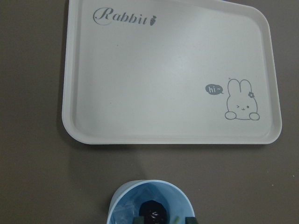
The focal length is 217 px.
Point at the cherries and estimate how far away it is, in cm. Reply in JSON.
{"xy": [154, 212], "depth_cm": 23.5}
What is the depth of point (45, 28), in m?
0.268
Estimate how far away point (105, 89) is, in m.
0.274
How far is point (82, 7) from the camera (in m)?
0.285
